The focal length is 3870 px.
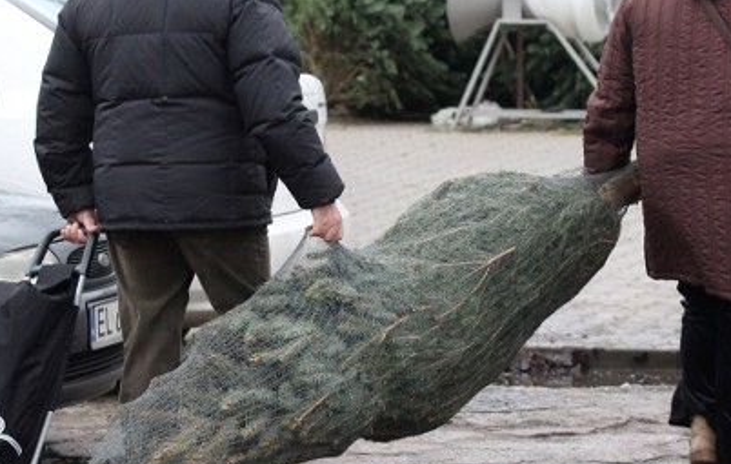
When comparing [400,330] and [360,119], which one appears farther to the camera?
[360,119]

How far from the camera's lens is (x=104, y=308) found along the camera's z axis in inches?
472

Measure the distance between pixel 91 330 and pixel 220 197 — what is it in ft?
6.44

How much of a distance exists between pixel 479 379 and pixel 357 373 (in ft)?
2.50

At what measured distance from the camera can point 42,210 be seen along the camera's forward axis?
12.2m

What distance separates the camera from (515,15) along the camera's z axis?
100 ft

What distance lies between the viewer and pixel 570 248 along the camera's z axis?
10.6 metres

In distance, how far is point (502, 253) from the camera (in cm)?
1030

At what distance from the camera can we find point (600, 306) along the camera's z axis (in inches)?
701

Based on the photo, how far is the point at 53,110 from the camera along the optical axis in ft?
33.6

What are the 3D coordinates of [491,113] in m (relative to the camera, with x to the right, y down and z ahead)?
(1.03, -0.96, 31.36)

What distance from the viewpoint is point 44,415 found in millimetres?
9981

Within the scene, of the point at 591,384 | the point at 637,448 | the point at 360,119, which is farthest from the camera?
the point at 360,119

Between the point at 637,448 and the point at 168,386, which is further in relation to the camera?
the point at 637,448

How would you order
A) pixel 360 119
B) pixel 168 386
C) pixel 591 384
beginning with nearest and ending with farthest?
pixel 168 386
pixel 591 384
pixel 360 119

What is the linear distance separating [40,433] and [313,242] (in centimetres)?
87

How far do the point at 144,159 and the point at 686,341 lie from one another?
185 cm

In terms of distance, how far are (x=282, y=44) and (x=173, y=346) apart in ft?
3.05

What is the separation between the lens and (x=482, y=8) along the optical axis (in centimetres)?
3048

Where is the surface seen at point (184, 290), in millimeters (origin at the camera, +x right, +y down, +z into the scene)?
(-487, 157, 10404)

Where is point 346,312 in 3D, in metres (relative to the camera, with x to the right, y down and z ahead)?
(-0.05, 0.20, 9.67)

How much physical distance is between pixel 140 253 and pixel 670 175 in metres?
1.48

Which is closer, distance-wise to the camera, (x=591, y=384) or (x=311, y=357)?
(x=311, y=357)
